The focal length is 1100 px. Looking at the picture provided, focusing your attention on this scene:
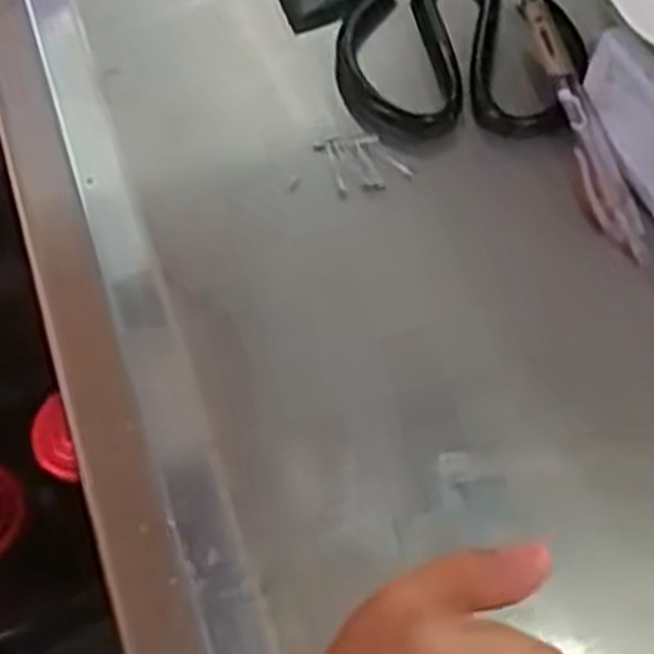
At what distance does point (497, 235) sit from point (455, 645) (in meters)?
0.23

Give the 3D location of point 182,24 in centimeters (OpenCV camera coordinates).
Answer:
(-6.3, -13.2, 47.0)

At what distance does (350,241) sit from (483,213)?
0.06 meters

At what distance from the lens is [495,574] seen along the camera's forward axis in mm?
259

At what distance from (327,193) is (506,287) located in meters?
0.08

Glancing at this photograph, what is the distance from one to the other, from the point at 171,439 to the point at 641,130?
0.21 meters

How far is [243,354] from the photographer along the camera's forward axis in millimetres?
399

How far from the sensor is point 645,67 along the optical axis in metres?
0.41

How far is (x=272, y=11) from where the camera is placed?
476mm

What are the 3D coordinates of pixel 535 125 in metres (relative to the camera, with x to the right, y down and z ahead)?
(0.086, -0.084, 0.451)

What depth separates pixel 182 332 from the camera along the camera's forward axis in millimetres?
397

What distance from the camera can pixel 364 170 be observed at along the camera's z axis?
1.463 feet

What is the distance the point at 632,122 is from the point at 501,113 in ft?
0.19

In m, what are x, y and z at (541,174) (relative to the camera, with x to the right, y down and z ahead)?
(0.086, -0.062, 0.439)

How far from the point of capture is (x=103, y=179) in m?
0.42

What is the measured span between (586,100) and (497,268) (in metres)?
0.08

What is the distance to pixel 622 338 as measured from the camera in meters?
0.41

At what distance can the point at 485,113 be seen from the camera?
1.499 ft
